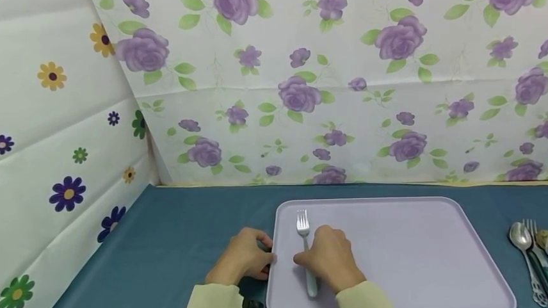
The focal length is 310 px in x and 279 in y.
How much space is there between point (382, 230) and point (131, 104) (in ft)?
1.787

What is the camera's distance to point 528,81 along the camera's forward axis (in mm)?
543

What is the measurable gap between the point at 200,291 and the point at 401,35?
1.743 ft

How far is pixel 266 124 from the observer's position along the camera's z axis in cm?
65.0

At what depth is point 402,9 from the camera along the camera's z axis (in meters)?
0.487

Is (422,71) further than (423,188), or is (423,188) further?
(423,188)

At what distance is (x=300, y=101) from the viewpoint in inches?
24.15

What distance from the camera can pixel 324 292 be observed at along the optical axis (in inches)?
19.70

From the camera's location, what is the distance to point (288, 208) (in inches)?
25.90

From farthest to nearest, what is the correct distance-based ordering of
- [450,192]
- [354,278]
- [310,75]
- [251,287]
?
1. [450,192]
2. [310,75]
3. [251,287]
4. [354,278]

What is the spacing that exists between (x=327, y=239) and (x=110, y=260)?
395 millimetres

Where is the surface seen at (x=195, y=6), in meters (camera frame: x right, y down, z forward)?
(-0.128, -0.272, 0.527)

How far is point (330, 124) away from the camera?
64.1 cm

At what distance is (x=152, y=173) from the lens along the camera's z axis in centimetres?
77.9

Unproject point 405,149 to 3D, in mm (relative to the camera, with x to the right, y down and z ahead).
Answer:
(291, -10, 669)

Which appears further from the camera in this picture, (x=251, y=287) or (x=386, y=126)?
(x=386, y=126)

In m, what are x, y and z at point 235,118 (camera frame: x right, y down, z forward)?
(-0.077, -0.081, 0.648)

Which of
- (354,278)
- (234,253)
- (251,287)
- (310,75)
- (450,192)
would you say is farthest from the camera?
(450,192)

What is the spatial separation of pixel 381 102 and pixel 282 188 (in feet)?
1.040

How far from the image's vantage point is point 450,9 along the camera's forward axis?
0.483 meters

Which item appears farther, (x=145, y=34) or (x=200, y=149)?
(x=200, y=149)

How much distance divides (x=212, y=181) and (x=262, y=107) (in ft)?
0.834

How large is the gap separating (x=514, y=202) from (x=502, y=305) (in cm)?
29.0
